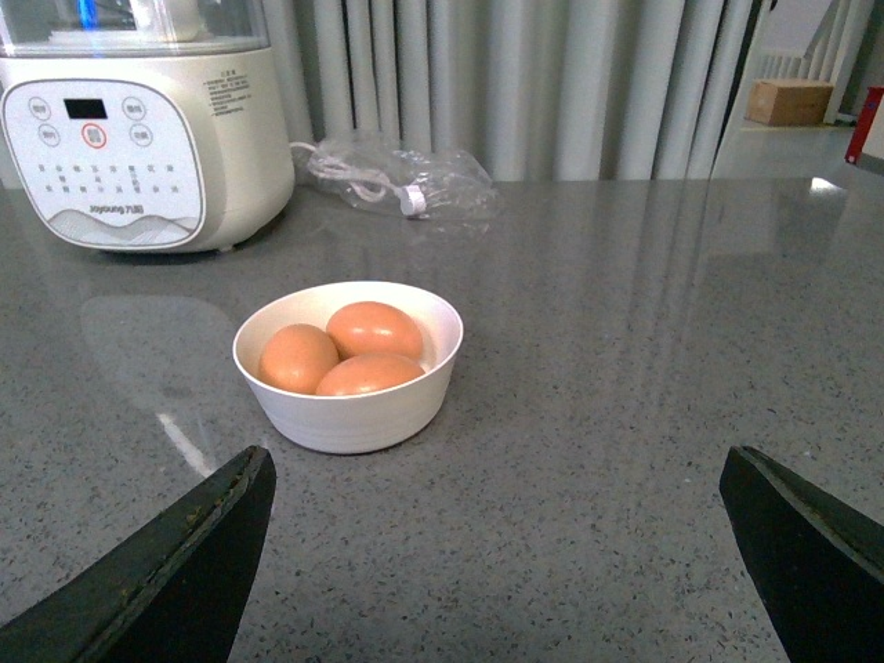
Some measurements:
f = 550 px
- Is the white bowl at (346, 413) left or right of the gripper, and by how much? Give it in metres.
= 0.052 to the left
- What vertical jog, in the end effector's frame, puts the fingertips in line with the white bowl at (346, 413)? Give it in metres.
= 0.083 down
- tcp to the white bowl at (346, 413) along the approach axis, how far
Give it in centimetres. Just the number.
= 12.1
